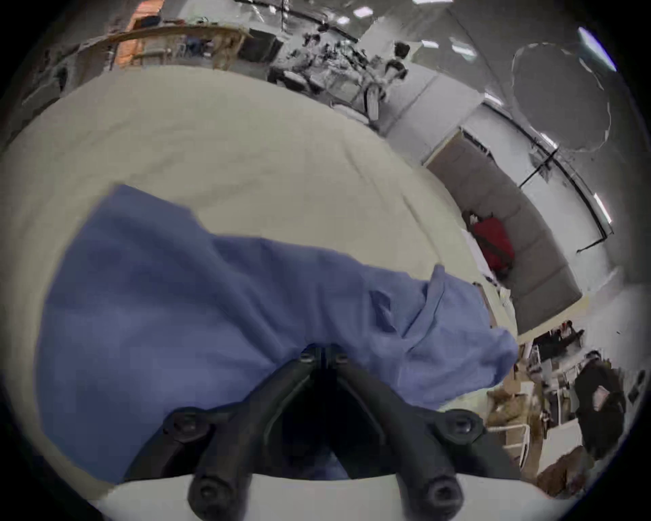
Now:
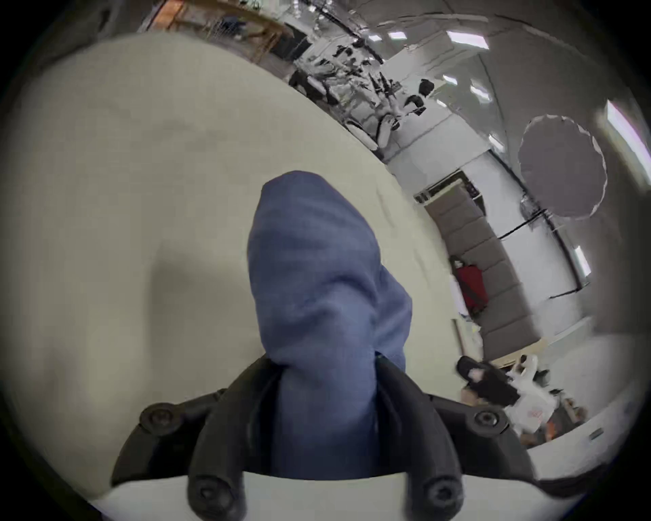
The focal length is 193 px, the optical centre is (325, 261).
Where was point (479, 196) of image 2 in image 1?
[488, 153]
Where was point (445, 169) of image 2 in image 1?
[445, 129]
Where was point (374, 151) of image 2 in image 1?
[367, 124]
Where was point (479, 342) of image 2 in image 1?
[511, 309]
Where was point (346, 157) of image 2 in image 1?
[297, 114]
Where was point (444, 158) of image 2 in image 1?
[441, 118]
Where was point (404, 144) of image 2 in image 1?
[397, 113]
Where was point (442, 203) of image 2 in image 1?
[446, 156]
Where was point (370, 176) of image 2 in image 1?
[334, 129]
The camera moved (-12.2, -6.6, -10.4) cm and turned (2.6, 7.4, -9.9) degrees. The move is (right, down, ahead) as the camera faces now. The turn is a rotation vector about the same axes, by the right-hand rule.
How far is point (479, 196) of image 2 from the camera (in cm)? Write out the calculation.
In image 1: (488, 153)
Lens distortion: too large to triangulate
Estimated depth ≈ 315.3 cm
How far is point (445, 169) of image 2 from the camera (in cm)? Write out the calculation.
In image 1: (445, 129)
Lens distortion: too large to triangulate
Estimated depth ≈ 230.5 cm
